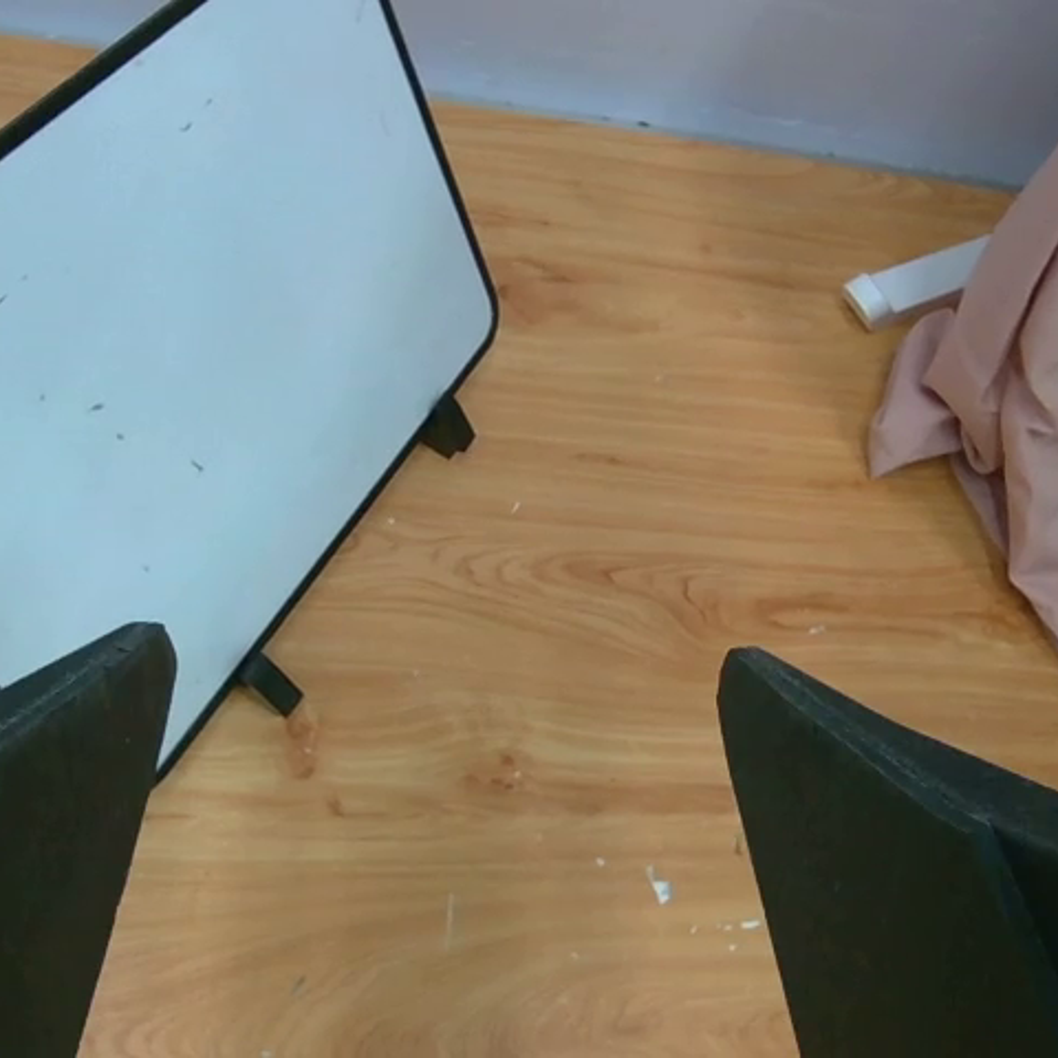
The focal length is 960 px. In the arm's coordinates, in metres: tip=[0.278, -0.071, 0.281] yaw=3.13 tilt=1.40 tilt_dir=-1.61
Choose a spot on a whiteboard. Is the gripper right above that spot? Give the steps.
Whiteboard: pixel (69, 408)
Spot straight below the gripper: (327, 917)
Offset right in the picture ~ -0.105 m
Offset up in the picture ~ 0.129 m
Picture right, in the arm's axes = (cos(yaw), sin(yaw)) = (cos(3.13), sin(3.13)) = (-1.000, 0.012)
Picture up, in the arm's axes = (-sin(yaw), cos(yaw)) = (-0.012, -1.000)
Move = offset right * picture right + offset up * picture up = -0.105 * (-1.000, 0.012) + 0.129 * (-0.012, -1.000) = (0.103, -0.130) m
Goal = tip + move = (0.278, -0.071) + (0.103, -0.130) = (0.381, -0.201) m
Length of the move = sqrt(0.103**2 + (-0.130)**2) = 0.166 m
Lined up (within 0.02 m)? 0.166 >= 0.02, so no
